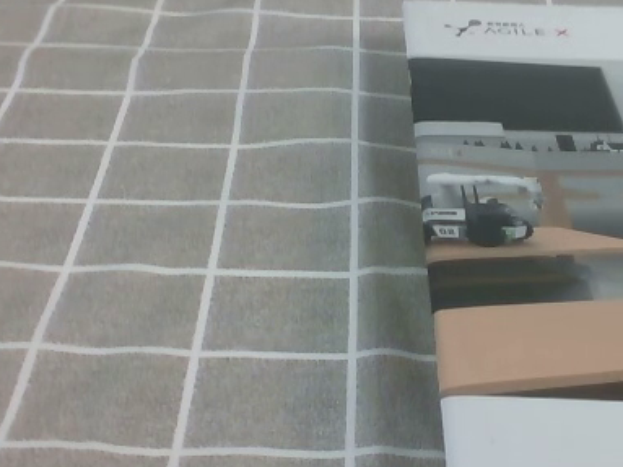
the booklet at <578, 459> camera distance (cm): 22.6
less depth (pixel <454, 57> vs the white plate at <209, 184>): No white plate in this image
